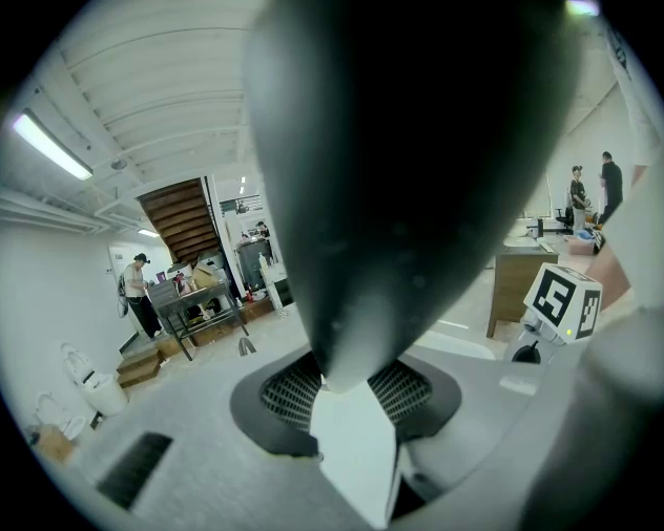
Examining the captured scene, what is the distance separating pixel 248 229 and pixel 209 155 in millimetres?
6006

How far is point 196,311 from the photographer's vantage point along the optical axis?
81.84 inches

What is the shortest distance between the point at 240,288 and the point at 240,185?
22.669 feet

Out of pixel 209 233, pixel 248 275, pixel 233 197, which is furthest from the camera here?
pixel 233 197

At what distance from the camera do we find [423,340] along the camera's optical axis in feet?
2.02

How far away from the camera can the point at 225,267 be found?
9.797 feet

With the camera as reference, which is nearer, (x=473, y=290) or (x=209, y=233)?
(x=473, y=290)

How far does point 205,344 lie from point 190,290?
0.88m

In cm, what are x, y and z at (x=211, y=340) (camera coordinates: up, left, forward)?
(-119.5, 192.0, 206.0)

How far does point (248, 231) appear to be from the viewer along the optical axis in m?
7.50

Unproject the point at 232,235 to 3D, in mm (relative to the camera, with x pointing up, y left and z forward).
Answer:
(710, 2367, 3420)

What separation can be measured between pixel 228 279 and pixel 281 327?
165.8 cm

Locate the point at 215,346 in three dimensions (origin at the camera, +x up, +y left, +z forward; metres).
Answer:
(-1.186, 1.698, 1.886)

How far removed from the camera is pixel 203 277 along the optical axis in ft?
6.86

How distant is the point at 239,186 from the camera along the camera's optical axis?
690.0 centimetres

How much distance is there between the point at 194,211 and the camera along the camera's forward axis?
8.836 ft

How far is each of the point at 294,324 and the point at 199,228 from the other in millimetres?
3307

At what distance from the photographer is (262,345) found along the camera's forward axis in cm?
179.4

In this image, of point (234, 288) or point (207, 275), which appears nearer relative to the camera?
point (207, 275)

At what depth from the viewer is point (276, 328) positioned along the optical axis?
211.7 centimetres

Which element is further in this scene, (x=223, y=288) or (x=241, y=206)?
(x=241, y=206)

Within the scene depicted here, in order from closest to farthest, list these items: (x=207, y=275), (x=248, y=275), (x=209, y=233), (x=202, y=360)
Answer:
1. (x=202, y=360)
2. (x=207, y=275)
3. (x=248, y=275)
4. (x=209, y=233)

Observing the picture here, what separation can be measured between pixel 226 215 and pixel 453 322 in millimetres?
4622
